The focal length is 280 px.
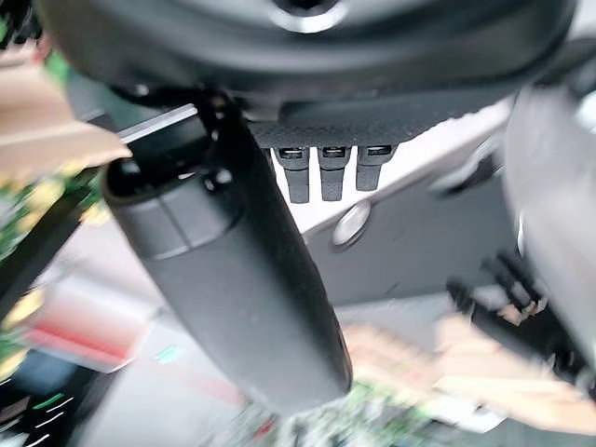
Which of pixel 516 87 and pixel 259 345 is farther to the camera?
pixel 259 345

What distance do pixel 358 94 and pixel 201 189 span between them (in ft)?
0.120

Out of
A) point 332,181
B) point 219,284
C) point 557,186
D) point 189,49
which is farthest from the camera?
point 557,186

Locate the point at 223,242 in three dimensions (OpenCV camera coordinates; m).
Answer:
(-0.016, 0.002, 0.062)

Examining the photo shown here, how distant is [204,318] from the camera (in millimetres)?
72

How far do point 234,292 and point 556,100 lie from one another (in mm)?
300

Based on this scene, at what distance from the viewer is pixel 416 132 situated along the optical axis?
0.079m

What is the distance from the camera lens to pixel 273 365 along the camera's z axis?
85 mm

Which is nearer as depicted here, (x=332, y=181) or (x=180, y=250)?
(x=180, y=250)

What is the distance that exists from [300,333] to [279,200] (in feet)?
0.133

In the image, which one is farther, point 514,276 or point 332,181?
point 514,276

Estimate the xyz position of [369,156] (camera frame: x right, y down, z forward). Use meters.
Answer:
(0.032, -0.033, 0.123)

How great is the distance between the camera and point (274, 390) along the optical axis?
9.2 cm

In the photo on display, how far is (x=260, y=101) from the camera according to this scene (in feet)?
0.196

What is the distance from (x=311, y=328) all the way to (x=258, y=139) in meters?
0.061

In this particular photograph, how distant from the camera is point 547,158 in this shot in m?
0.228

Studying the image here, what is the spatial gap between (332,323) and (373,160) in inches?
2.86

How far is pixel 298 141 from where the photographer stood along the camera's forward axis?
0.290 ft

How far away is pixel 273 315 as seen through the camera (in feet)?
0.251

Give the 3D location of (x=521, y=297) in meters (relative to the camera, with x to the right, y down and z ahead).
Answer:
(0.271, 0.079, 0.338)

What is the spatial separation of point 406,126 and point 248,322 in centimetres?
6.6

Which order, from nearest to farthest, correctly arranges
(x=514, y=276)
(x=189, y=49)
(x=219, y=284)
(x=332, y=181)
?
(x=189, y=49) < (x=219, y=284) < (x=332, y=181) < (x=514, y=276)

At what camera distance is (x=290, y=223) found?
0.260 ft
